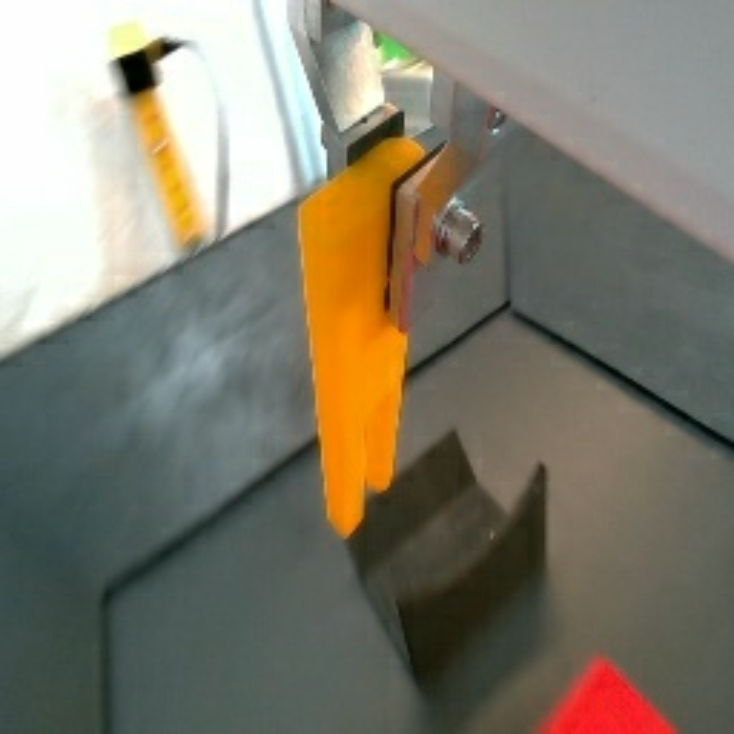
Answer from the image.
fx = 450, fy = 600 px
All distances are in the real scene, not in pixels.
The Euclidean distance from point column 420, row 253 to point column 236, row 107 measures 54 centimeters.
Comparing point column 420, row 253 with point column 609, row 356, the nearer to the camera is point column 420, row 253.
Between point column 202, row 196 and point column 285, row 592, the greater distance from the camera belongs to point column 202, row 196.
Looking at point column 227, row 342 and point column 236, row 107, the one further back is point column 236, row 107.
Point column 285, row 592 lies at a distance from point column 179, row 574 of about 11 centimeters.
